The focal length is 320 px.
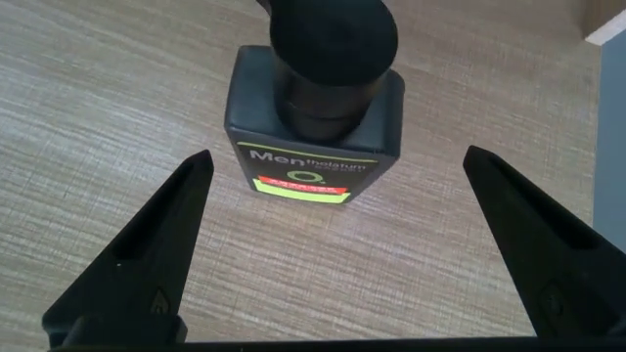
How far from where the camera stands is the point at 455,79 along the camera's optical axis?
0.23 meters

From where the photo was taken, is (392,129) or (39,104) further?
(39,104)

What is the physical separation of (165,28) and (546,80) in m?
0.28

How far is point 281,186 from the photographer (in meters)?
0.16

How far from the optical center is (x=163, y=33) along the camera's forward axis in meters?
0.22

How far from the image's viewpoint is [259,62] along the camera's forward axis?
0.356 feet

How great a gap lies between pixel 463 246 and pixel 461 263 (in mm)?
11

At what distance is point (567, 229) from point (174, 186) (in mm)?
107

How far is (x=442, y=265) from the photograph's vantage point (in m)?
0.20

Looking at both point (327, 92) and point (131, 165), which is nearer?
point (327, 92)

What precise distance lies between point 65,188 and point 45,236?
0.03m

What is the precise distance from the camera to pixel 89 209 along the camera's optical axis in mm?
192

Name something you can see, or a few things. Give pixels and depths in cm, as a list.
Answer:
- dark bottle (315, 116): 9.2 cm

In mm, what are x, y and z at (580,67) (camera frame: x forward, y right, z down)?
(248, 209, -84)

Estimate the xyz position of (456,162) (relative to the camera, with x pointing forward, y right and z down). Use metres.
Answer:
(0.220, 0.099, -0.009)

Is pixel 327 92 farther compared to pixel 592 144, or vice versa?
pixel 592 144

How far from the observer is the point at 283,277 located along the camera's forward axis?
0.19m

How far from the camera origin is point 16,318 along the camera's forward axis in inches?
6.93
